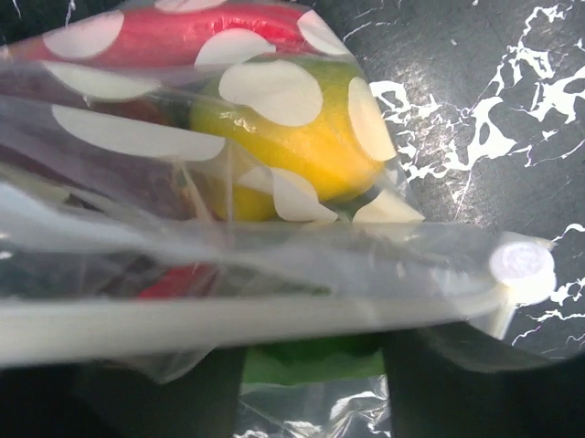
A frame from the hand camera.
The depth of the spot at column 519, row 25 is 16.4 cm.
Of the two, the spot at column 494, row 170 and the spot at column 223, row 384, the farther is the spot at column 494, row 170.
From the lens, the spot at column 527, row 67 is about 16.8 cm away.
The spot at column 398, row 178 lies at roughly 18.9 cm from the camera.
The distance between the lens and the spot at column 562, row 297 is 19.3 cm.
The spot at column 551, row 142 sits 17.4 cm from the camera.
